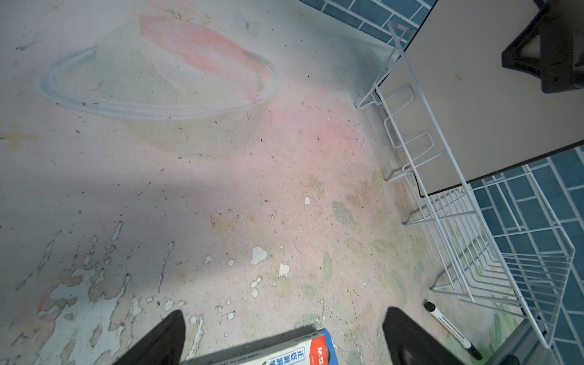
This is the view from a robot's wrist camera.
How far forward is the white marker at (429, 306), measured from the fingertips along where the gripper points?
[a] 23.9cm
[b] 7.0cm
[c] 10.5cm
[d] 15.9cm
Answer: d
What lateral correction lines the TCP up with the white marker at (429, 306)?
[a] right: 23.7cm
[b] left: 23.7cm
Answer: a
